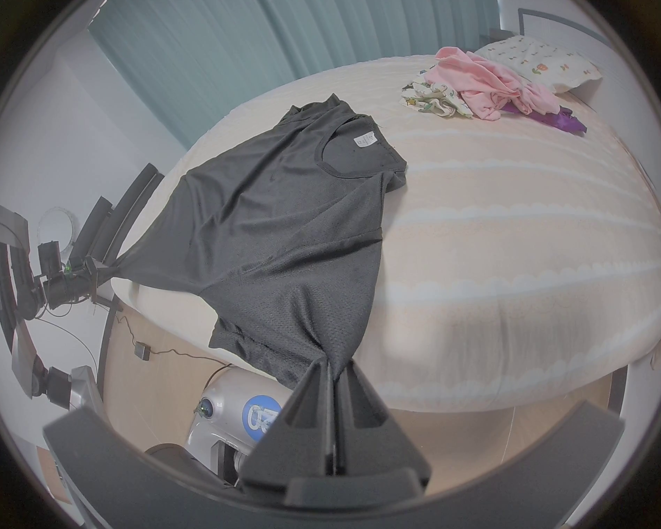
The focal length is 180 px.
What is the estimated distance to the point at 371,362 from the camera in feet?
0.401

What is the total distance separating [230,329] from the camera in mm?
153

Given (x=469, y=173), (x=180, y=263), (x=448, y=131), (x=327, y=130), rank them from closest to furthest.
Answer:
1. (x=469, y=173)
2. (x=448, y=131)
3. (x=180, y=263)
4. (x=327, y=130)

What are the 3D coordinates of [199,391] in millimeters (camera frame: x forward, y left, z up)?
(581, 578, -559)

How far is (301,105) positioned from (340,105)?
23.6 cm

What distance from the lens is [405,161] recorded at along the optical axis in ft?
0.635

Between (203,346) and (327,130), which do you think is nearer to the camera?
(203,346)

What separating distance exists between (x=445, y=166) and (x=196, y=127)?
257.3cm

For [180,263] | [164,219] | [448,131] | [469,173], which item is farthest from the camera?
[164,219]

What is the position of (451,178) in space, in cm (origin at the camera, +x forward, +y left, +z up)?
(16.9, -13.6, 9.7)

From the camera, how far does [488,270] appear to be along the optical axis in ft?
0.392

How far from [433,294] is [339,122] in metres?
0.305

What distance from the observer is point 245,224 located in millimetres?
225

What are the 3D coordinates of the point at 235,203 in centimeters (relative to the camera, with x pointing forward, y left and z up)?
(26.0, 15.2, 9.7)

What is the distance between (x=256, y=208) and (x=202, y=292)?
0.132 meters

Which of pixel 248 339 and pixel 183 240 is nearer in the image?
pixel 248 339

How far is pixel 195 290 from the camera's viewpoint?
20.3cm

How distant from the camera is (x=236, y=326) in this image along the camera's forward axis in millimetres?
149

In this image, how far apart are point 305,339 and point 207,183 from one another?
1.397 ft

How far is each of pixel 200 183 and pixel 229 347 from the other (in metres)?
0.425

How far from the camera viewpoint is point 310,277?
144 mm

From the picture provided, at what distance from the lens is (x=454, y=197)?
15.8cm

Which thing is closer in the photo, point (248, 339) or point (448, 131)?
point (248, 339)
